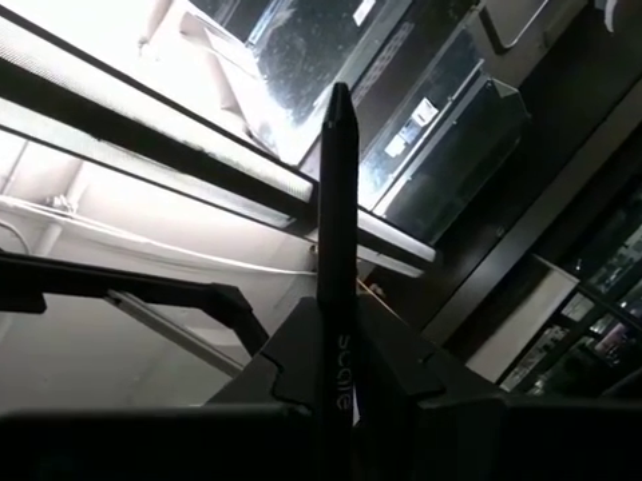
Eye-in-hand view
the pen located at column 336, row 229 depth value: 0.10 m.
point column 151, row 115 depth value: 0.98 m.
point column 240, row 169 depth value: 1.23 m.
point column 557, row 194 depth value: 3.55 m.
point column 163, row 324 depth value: 0.60 m.
